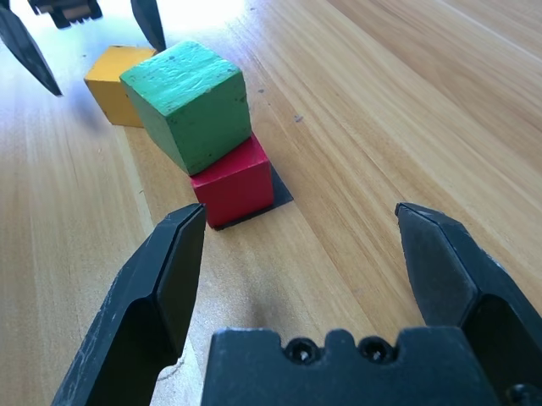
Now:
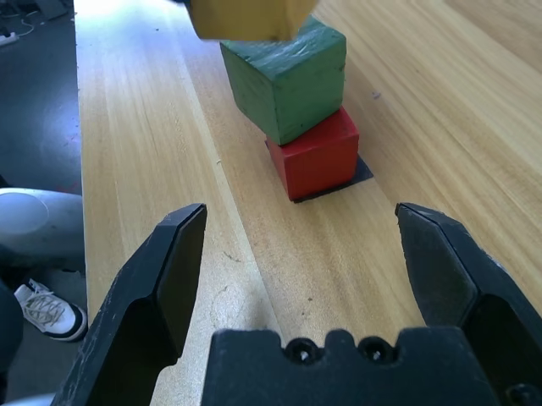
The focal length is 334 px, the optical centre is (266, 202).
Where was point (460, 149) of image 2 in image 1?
[374, 168]
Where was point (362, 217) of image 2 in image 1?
[282, 241]
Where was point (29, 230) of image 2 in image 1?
out of view
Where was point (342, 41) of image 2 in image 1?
[238, 75]
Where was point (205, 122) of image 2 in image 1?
[129, 150]
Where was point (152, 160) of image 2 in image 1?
[72, 192]
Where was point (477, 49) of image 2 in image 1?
[390, 72]
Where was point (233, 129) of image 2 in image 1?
[157, 157]
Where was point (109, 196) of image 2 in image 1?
[24, 233]
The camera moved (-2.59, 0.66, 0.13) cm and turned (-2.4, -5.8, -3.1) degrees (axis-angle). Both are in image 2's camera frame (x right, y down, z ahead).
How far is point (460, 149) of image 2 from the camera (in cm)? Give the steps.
Match in image 1: (374, 168)
Lens distortion: small
With the camera's turn undone = (374, 168) rotated by (2.4, 5.8, 3.1) degrees = (416, 159)
Parallax in x = 416 − 460 = -44 px
Pixels from centre = 416 − 266 = 150 px
Depth = (focal length × move right − pixels from centre × move ahead) / parallax = (334 × (-2.59) − 150 × 0.13) / (-44) = (-865.06 − 19.5) / (-44) = -884.56 / (-44) = 20.1 cm
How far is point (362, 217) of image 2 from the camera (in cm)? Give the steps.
Match in image 1: (282, 241)
Lens distortion: small
With the camera's turn undone = (282, 241) rotated by (2.4, 5.8, 3.1) degrees = (314, 229)
Parallax in x = 314 − 362 = -48 px
Pixels from centre = 314 − 266 = 48 px
Depth = (focal length × move right − pixels from centre × move ahead) / parallax = (334 × (-2.59) − 48 × 0.13) / (-48) = (-865.06 − 6.24) / (-48) = -871.3 / (-48) = 18.2 cm
